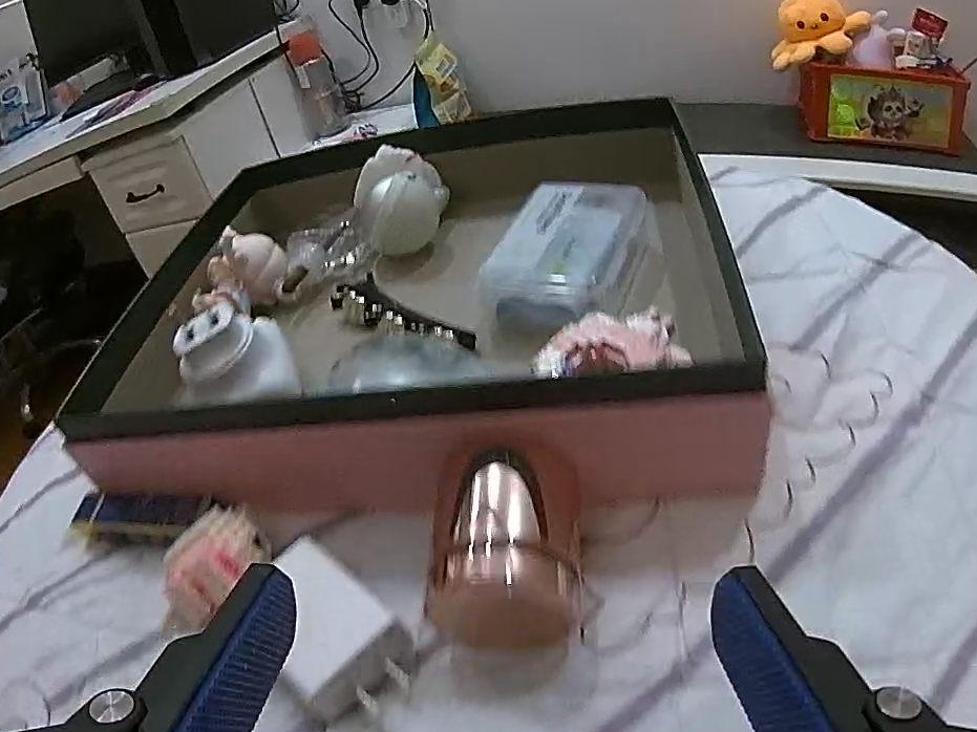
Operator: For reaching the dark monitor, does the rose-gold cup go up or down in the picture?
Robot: up
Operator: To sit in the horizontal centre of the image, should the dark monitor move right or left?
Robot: right
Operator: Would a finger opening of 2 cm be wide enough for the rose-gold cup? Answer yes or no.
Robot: No.
